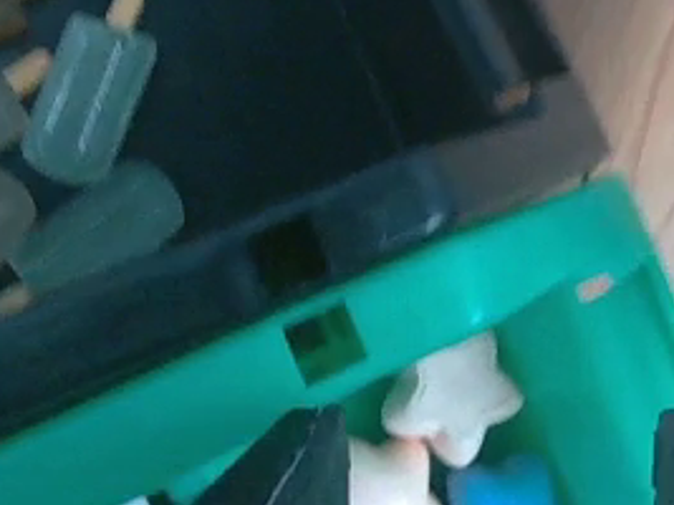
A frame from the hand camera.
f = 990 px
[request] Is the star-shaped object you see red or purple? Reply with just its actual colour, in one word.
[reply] White
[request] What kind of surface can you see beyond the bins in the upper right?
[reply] A light wood-look surface
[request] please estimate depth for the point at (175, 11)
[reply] That's 180 mm.
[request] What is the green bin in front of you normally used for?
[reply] It is used for holding and sorting small items.
